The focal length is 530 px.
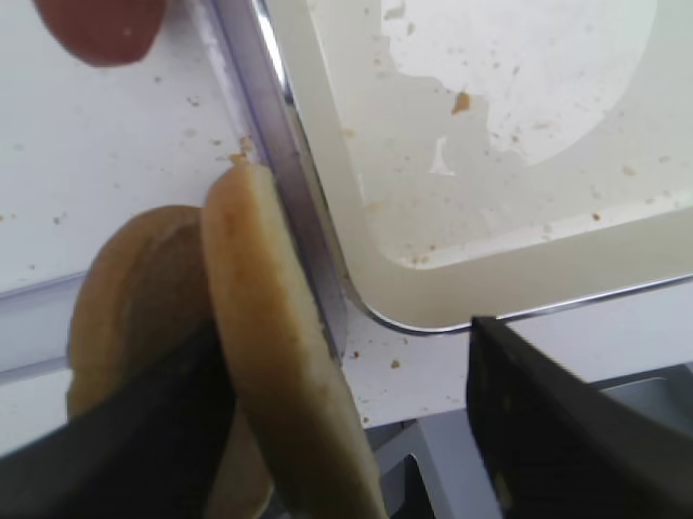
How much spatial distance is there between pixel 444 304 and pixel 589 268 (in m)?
0.047

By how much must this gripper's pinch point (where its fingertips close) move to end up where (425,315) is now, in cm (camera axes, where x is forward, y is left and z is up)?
(4.9, -2.4, 0.2)

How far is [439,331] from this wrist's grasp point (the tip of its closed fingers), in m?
0.053

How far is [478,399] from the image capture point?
112 millimetres

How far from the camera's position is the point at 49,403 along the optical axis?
0.691ft

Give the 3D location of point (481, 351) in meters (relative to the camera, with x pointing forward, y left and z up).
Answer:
(0.108, -0.027, -0.024)

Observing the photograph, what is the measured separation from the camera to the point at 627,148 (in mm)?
167

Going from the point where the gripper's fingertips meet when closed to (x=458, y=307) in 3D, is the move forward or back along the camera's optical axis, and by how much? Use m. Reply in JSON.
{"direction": "forward", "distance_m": 0.050}

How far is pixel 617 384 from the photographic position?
427 millimetres

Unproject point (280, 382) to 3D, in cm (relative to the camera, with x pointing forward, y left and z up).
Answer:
(8.9, 1.1, -2.5)

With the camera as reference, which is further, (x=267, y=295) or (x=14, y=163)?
(x=14, y=163)

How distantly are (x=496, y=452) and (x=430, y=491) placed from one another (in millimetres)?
341

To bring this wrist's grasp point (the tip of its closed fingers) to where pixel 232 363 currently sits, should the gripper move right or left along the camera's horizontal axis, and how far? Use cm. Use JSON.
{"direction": "left", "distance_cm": 2.1}

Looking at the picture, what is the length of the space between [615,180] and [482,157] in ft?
0.146

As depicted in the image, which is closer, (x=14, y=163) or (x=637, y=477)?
(x=637, y=477)

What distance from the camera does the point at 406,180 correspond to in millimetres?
170

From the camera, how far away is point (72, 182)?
0.171 m

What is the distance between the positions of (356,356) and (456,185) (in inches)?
3.07

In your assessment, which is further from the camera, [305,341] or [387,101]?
[387,101]

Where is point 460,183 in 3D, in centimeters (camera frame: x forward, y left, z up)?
(17.1, -3.6, 1.7)

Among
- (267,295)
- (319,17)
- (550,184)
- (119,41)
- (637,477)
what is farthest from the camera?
(550,184)

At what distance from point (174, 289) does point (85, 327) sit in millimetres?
20

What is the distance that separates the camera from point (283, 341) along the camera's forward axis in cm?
8.9

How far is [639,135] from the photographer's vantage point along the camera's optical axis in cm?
16.5

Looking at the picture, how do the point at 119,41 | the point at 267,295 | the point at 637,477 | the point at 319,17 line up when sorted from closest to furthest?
the point at 637,477 → the point at 267,295 → the point at 119,41 → the point at 319,17

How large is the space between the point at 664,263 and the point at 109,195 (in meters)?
0.176

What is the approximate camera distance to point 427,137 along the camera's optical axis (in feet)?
0.539
